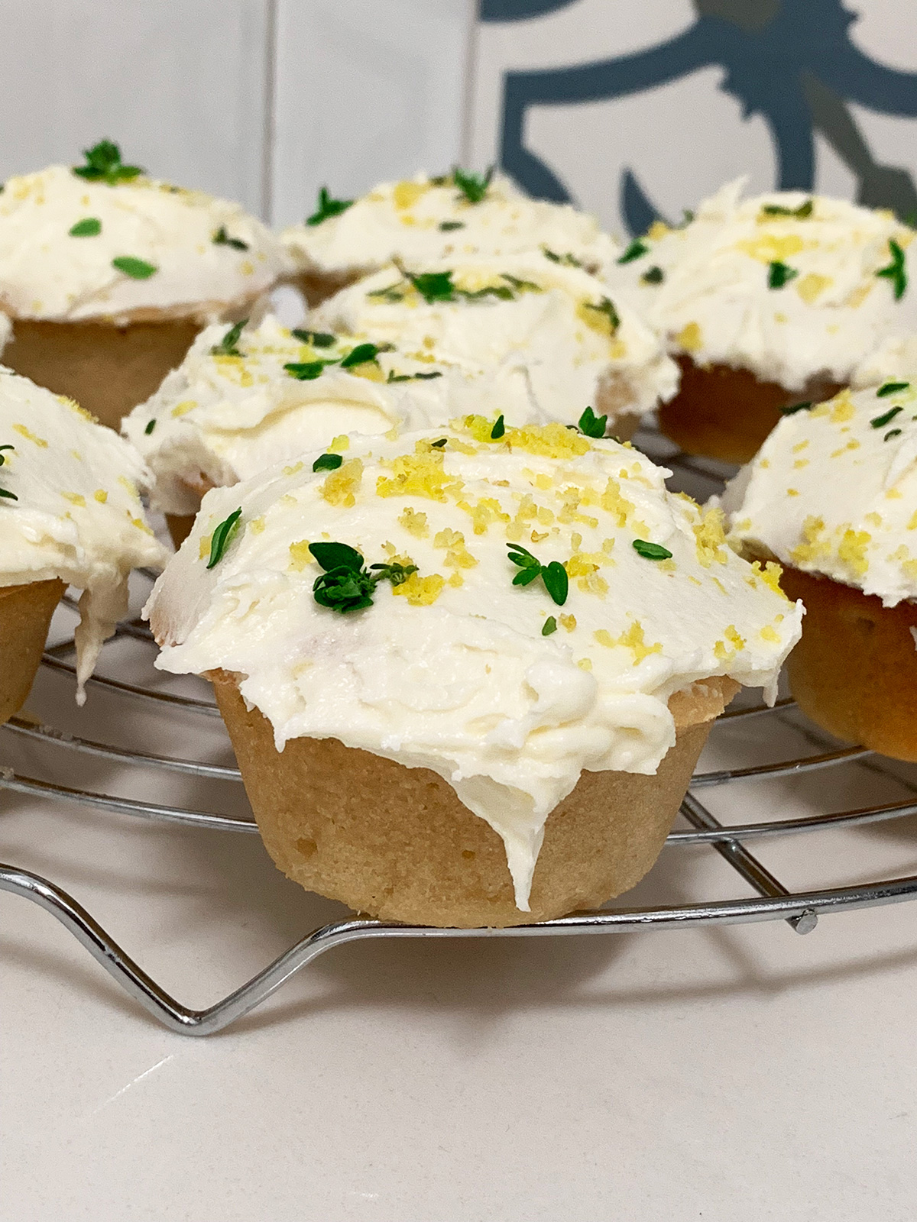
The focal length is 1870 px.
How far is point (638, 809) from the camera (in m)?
0.235
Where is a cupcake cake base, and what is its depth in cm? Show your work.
Position in the image: (446, 843)
Edges: (256, 814), (670, 829)
Apparent span = sqrt((670 - 256)^2 + (829 - 814)^2) = 414 px
Real span: about 5.1 cm
Distance = focal length * real span / apparent span = 1870 * 5.1 / 414 = 23.0 cm
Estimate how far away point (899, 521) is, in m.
0.264
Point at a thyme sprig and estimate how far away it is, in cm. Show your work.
Position in the image: (351, 577)
Edges: (318, 576), (415, 572)
Apparent span = sqrt((415 - 318)^2 + (576 - 572)^2) = 97 px
Real span: about 1.1 cm
Distance = focal length * real span / apparent span = 1870 * 1.1 / 97 = 21.2 cm
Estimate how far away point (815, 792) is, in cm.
29.8
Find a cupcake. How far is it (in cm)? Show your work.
Position in the image: (468, 663)
Edges: (159, 657), (776, 667)
Apparent span = sqrt((776 - 159)^2 + (667 - 657)^2) = 617 px
Real span: about 7.5 cm
Distance = focal length * real span / apparent span = 1870 * 7.5 / 617 = 22.7 cm
